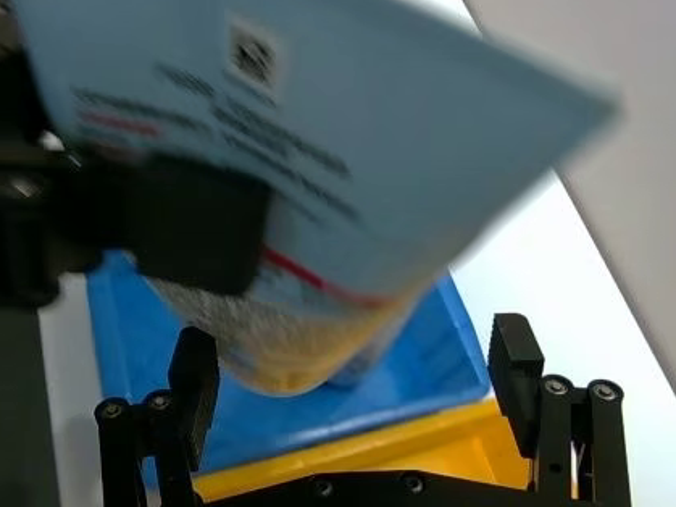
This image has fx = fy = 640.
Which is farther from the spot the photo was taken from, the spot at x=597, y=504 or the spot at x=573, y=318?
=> The spot at x=573, y=318 sits farther back.
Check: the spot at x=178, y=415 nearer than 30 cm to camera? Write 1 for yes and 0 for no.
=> 1
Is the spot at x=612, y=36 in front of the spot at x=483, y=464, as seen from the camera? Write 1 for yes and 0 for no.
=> 0
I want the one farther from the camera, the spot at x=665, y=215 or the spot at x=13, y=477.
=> The spot at x=13, y=477, I'd say.
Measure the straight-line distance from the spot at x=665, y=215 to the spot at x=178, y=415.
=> It comes to 52.6 cm.
